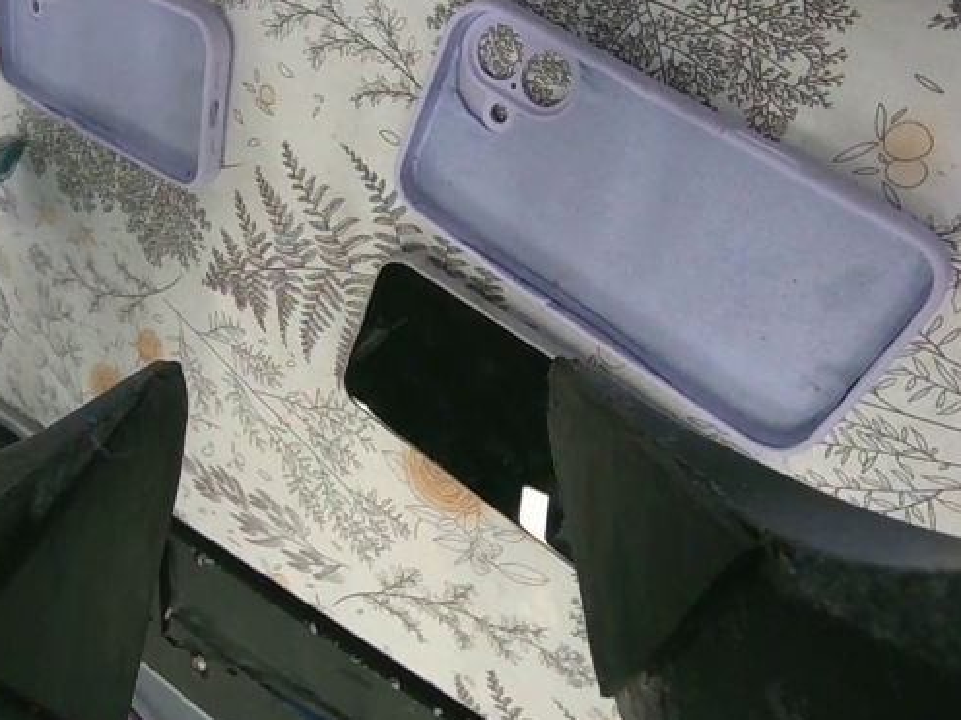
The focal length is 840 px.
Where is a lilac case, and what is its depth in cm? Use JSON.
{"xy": [758, 282], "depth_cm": 23.0}
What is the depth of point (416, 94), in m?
0.28
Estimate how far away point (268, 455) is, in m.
0.39
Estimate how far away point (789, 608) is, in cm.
6.3
